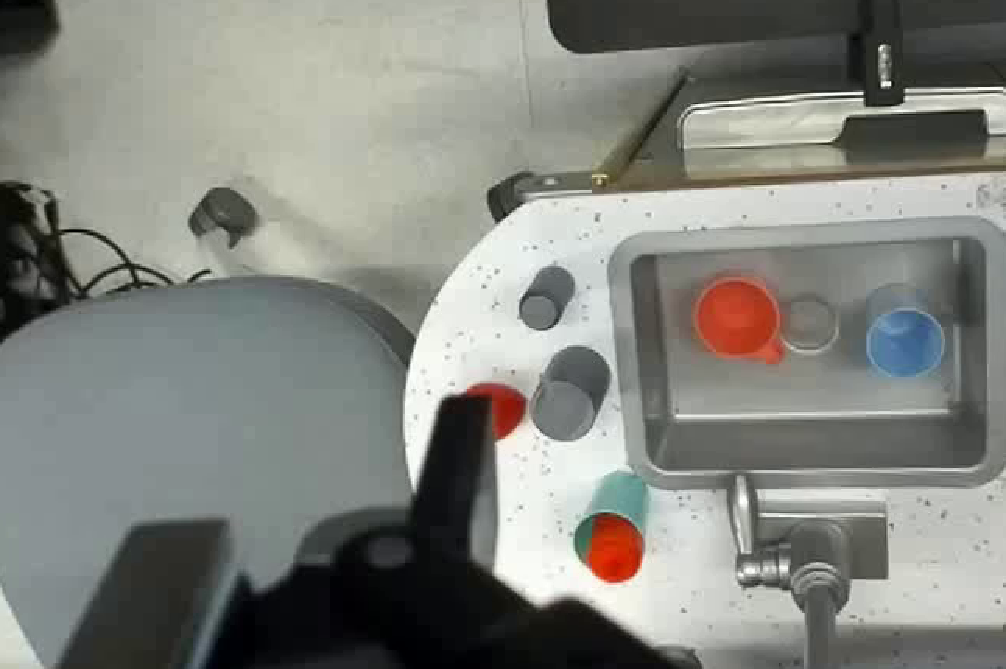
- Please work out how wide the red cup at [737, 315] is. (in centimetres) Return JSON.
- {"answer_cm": 6}
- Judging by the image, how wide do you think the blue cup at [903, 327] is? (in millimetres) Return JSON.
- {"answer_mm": 51}
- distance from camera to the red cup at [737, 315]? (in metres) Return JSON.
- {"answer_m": 0.82}
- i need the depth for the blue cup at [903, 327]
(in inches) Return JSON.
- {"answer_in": 30}
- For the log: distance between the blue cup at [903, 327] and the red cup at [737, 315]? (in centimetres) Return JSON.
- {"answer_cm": 12}
